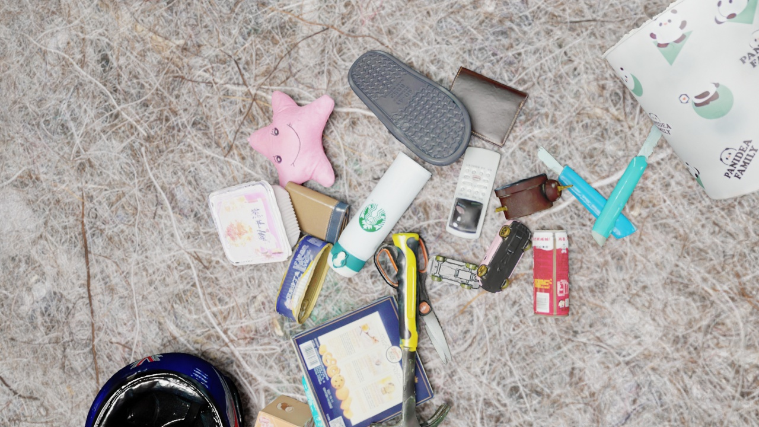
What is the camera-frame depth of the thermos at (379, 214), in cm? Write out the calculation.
Opposite edges: (416, 162), (336, 272)
True size across the view ≈ 22.7 cm
Size in the image = √((416 − 336)² + (272 − 162)²) = 136 px
Focal length ≈ 540 px
Distance from the camera = focal length × true size ÷ size in the image = 540 × 22.7 ÷ 136 = 90.1 cm
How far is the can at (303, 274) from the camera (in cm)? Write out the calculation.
Opposite edges: (320, 239), (287, 317)
True size across the view ≈ 14.6 cm
Size in the image = √((320 − 287)² + (317 − 239)²) = 85 px
Distance from the camera = focal length × true size ÷ size in the image = 540 × 14.6 ÷ 85 = 92.8 cm
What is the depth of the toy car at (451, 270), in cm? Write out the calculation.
Opposite edges: (428, 266), (479, 278)
True size across the view ≈ 8.6 cm
Size in the image = √((479 − 428)² + (278 − 266)²) = 52 px
Distance from the camera = focal length × true size ÷ size in the image = 540 × 8.6 ÷ 52 = 89.3 cm
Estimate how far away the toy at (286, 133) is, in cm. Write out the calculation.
Opposite edges: (283, 92), (283, 187)
True size across the view ≈ 16.4 cm
Size in the image = 187 − 92 = 95 px
Distance from the camera = focal length × true size ÷ size in the image = 540 × 16.4 ÷ 95 = 93.2 cm
